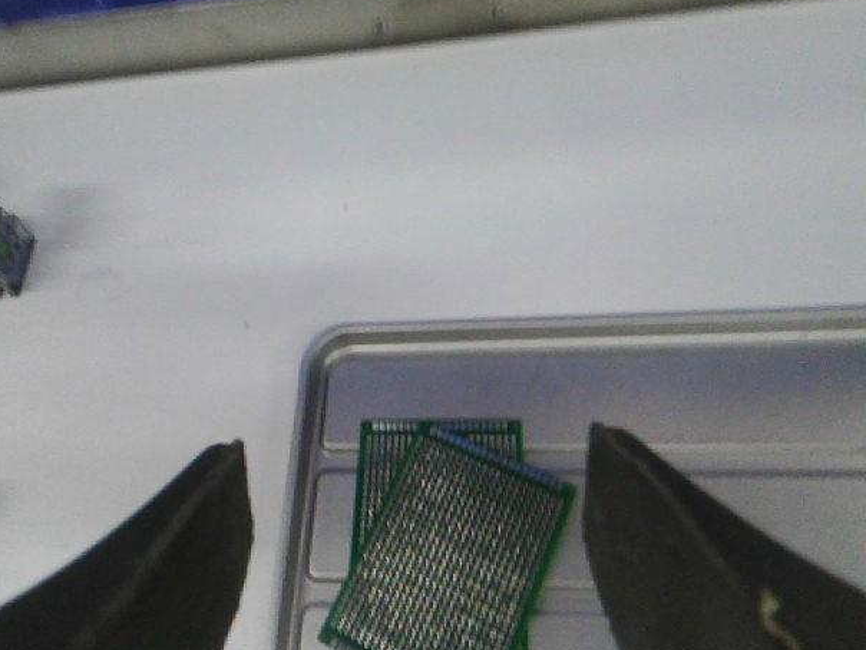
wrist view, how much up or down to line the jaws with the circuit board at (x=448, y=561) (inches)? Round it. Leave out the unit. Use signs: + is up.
-4
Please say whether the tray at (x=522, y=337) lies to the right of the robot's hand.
Yes.
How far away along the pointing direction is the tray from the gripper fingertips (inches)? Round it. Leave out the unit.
6
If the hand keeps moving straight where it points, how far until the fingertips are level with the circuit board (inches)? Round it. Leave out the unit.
4
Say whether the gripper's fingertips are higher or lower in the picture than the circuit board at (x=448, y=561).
Higher.
